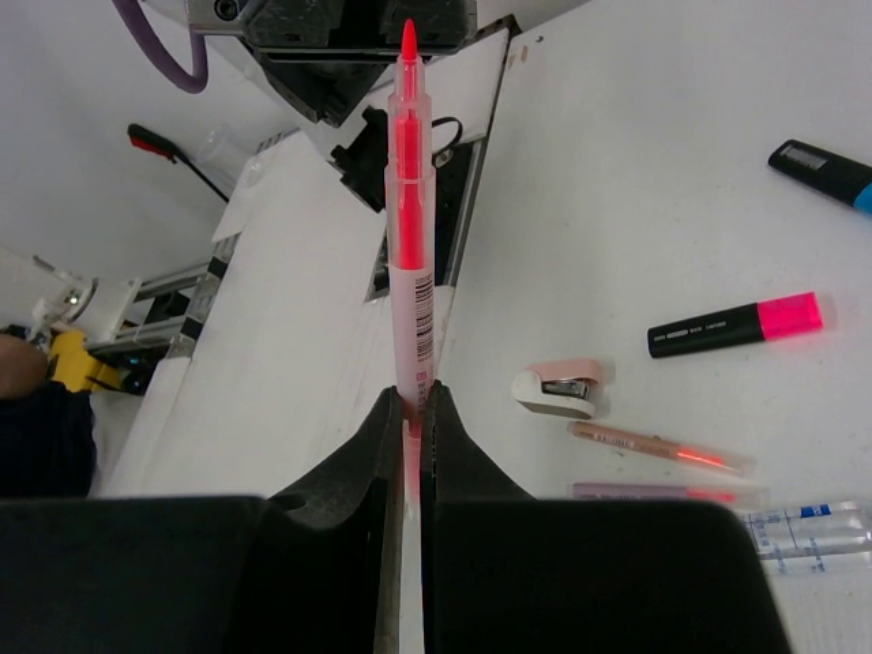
### If this photo were rotated 90 degrees clockwise, would the pink-capped highlighter at column 785, row 316 end up nearer the bottom or top?
bottom

### If you had to point to where the pink-capped highlighter at column 785, row 316 isn't, would you point right or left of centre?
left

### Were the blue-capped highlighter at column 831, row 173 exchanged with an item placed at the very middle of the picture, in which direction, left or right, would the item be carried?
right

### If detections are sorted by top-left-origin y in ascending order, which comes first, the pink-capped highlighter at column 785, row 316 or the blue-capped highlighter at column 831, row 173?
the blue-capped highlighter

